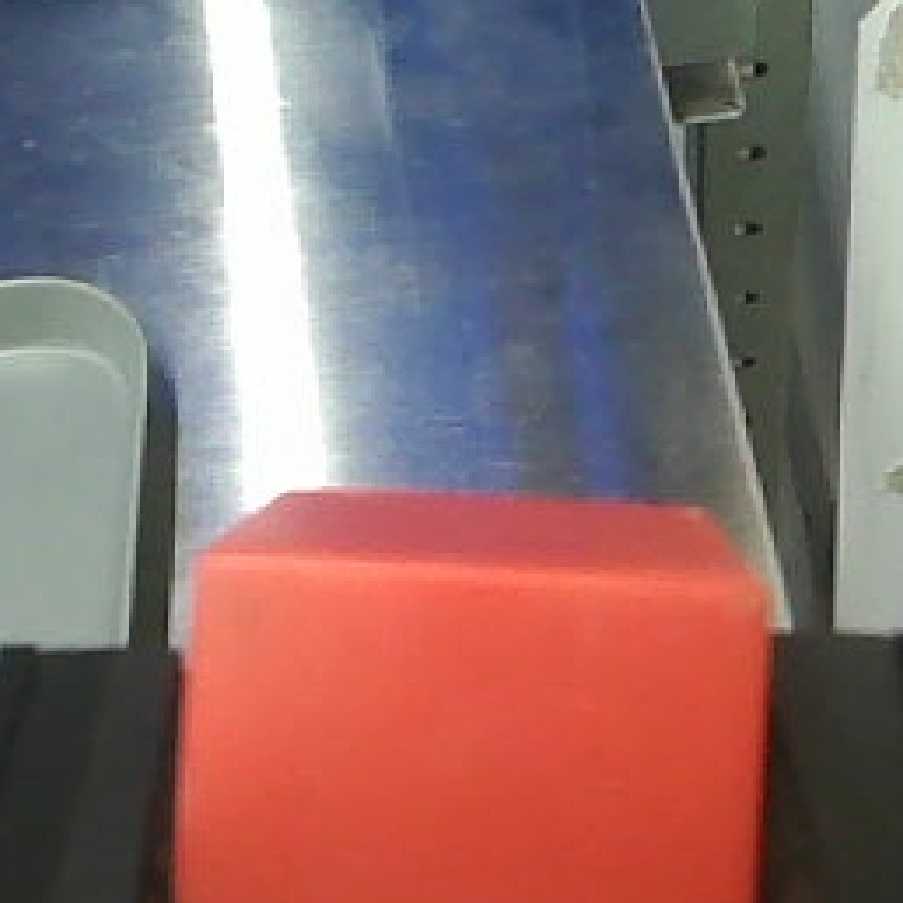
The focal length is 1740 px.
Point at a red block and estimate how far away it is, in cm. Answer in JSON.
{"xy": [474, 715], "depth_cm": 9.6}
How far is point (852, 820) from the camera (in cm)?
9.4
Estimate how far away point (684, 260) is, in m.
0.43
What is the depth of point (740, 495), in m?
0.38
